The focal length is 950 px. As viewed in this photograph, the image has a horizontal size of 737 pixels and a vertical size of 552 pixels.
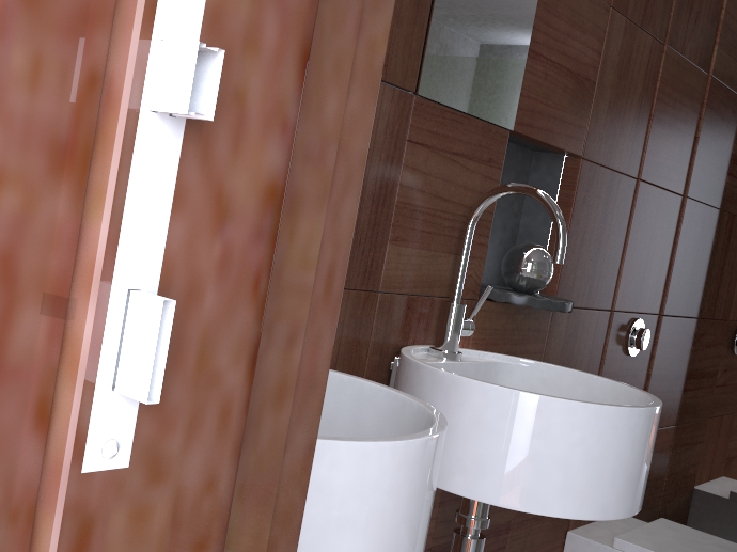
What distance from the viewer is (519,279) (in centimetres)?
184

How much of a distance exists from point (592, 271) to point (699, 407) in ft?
2.76

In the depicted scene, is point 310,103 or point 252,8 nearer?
point 252,8

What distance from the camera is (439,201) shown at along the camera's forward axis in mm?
1606

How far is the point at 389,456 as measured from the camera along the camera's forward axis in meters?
0.87

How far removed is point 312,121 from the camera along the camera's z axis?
32 cm

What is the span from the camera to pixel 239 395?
0.91ft

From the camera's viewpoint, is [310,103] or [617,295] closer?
[310,103]

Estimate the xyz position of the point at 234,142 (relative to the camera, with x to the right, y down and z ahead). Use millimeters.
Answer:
(-36, -36, 256)

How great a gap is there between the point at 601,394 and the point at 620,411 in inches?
11.9

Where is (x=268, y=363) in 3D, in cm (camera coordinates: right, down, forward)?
(-3, 3, 33)

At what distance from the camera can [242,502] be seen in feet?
1.08

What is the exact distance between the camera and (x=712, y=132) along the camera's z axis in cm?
257

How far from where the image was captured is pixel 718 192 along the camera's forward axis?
8.84 feet

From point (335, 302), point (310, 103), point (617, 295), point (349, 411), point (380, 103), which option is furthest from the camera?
point (617, 295)

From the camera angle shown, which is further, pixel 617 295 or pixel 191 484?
pixel 617 295

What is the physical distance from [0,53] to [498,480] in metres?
1.20

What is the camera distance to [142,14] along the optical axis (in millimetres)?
225

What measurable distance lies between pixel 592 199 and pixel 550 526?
2.52 feet

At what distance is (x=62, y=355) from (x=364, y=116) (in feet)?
0.52

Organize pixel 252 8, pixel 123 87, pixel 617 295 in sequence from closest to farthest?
1. pixel 123 87
2. pixel 252 8
3. pixel 617 295

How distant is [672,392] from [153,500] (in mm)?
2618

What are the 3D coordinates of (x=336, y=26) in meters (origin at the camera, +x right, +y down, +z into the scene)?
(-0.01, -0.09, 0.32)
